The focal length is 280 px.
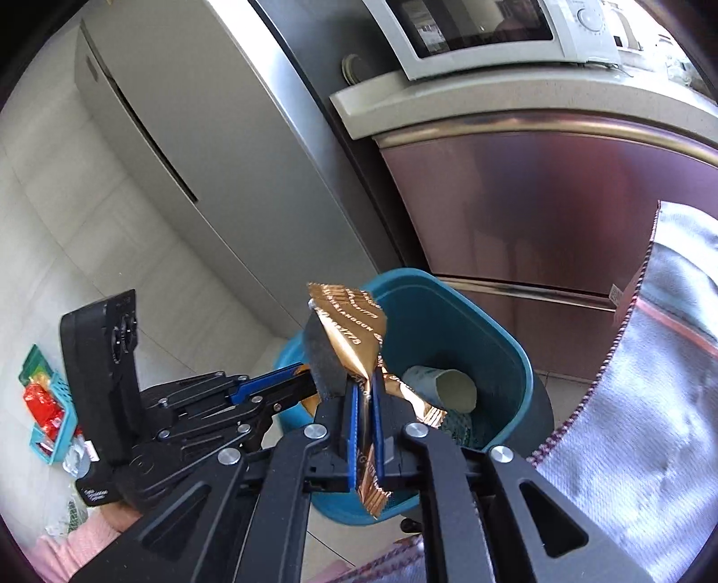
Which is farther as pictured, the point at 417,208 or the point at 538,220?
the point at 417,208

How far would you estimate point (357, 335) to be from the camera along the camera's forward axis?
0.426 ft

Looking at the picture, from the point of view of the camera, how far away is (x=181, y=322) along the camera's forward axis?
40.05 inches

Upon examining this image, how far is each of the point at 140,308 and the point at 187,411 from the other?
3.584ft

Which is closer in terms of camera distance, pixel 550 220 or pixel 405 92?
pixel 550 220

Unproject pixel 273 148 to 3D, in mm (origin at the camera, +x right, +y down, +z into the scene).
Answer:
(-143, -269, 381)

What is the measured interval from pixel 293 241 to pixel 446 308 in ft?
1.421

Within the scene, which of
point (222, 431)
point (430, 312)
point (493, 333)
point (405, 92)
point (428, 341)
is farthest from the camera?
point (405, 92)

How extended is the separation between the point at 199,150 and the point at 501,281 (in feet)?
2.273

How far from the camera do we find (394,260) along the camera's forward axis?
0.565 meters

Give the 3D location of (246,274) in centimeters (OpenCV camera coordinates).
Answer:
(-39.1, -12.6, 88.2)

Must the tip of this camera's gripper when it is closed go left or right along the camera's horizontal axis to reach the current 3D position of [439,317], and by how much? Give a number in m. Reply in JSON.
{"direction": "right", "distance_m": 0.080}

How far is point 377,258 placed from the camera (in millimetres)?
528

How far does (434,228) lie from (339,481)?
490mm

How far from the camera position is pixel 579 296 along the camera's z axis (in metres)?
0.393

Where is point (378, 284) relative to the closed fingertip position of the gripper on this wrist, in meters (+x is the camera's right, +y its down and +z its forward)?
(0.018, -0.064, 0.153)

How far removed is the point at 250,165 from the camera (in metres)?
0.435

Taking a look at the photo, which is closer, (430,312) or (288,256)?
(430,312)

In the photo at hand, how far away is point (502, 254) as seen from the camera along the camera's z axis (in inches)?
17.37

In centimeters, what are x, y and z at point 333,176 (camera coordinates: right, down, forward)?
(-4.4, -21.8, 40.9)

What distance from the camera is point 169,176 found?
0.574m

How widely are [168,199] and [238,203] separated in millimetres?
406

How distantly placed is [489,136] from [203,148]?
21.10 inches

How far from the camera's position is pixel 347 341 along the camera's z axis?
123 millimetres

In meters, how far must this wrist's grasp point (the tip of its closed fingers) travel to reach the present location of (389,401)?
0.034

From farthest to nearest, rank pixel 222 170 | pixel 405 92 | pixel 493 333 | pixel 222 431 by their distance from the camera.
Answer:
pixel 222 170
pixel 405 92
pixel 493 333
pixel 222 431

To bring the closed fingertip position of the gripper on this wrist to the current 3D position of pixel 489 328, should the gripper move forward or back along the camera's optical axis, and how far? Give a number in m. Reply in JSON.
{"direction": "forward", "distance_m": 0.068}
